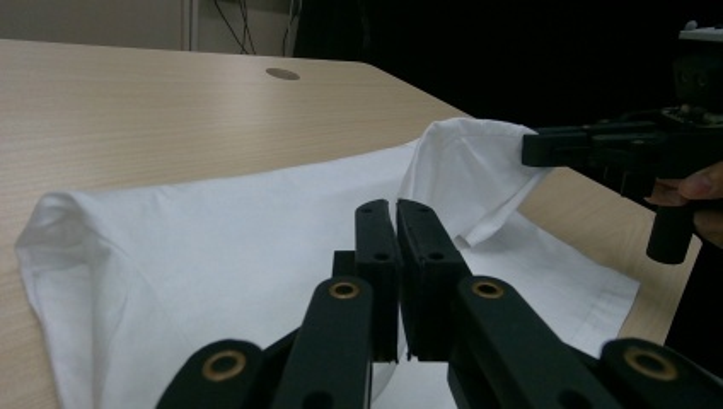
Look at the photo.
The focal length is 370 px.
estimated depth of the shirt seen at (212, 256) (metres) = 0.211
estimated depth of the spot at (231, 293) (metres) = 0.193
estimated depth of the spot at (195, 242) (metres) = 0.215
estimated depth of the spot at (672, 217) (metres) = 0.262
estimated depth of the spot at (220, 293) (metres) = 0.191
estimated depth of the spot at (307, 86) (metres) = 0.533
